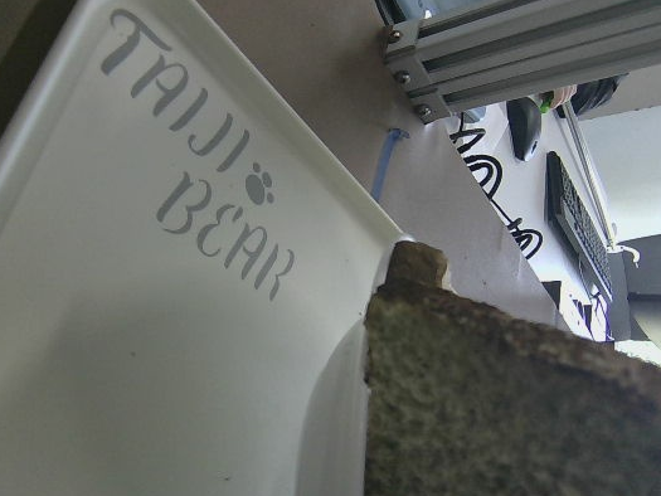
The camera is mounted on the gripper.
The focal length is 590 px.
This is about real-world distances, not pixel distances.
Operator: What's the straight distance from point [589, 27] over to point [49, 418]? Reply in plain English.
Robot: About 0.339 meters, straight-line.
Operator: Between point [350, 142] and point [69, 188], what's closest to the camera? Reply in plain English.
Robot: Point [69, 188] is in front.
Operator: the depth at point [6, 282]? Reply in plain English.
Robot: About 0.176 meters from the camera.
Operator: Nearer to camera: point [589, 27], or point [346, 481]? Reply in plain English.
Robot: point [346, 481]
Operator: Depth reading at point [49, 418]? Reply in plain English.
Robot: Close to 0.182 meters.
Operator: Determine whether point [102, 315] is positioned at a distance of less than 0.5 meters from the camera. True or false?
Robot: True
Operator: How far is point [69, 188] from point [346, 481]? Reply in plain English.
Robot: Around 0.135 meters.
Operator: How far do you reckon point [6, 282] is from point [102, 315]? Reply in plain English.
Robot: About 0.035 meters, straight-line.
